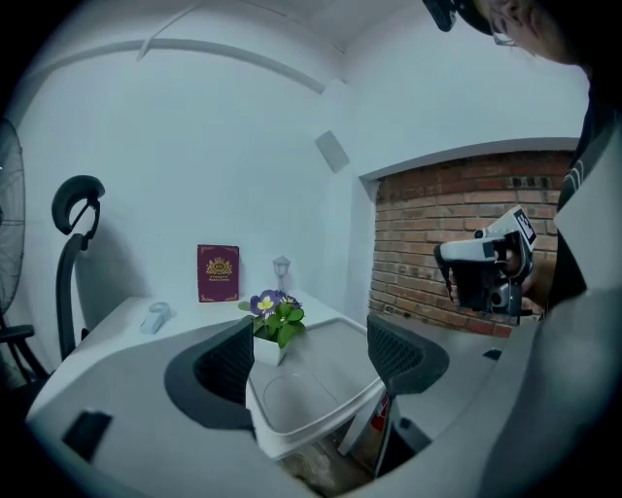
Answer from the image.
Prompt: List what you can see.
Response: I can see a potted plant with purple and yellow flowers, a tray, a maroon book-like item, a small lantern, a black chair, part of a fan, a brick wall section and a person holding a device.

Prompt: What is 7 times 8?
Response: 7 times 8 is 56.

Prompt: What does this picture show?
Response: A fisheye view of a white room with a potted plant on a tray, a maroon book-like item on a white table, and a person holding a gripper-like device.

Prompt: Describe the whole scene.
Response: A white-walled room with a section of exposed brick is seen through a fisheye lens, with dark gripper fingers in the foreground. A flowering plant in a white pot sits on a pale tray, near a white table holding a maroon book-like item and a small lantern. On the right, a person wearing glasses holds a black and white device.

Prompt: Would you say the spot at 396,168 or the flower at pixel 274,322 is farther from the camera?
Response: The spot at 396,168.

